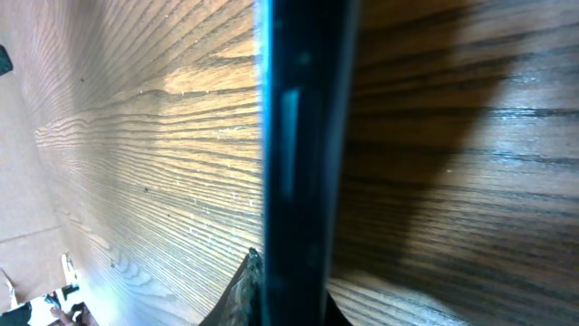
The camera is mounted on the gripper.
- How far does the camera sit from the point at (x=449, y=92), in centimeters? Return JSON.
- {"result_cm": 7.1}
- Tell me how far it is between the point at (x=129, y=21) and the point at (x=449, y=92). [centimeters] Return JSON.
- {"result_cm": 18.6}
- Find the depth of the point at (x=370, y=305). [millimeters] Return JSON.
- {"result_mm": 101}
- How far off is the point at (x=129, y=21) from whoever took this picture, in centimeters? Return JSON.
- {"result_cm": 17.8}
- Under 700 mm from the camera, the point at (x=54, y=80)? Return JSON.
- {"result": true}
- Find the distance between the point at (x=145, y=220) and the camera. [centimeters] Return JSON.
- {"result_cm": 23.8}
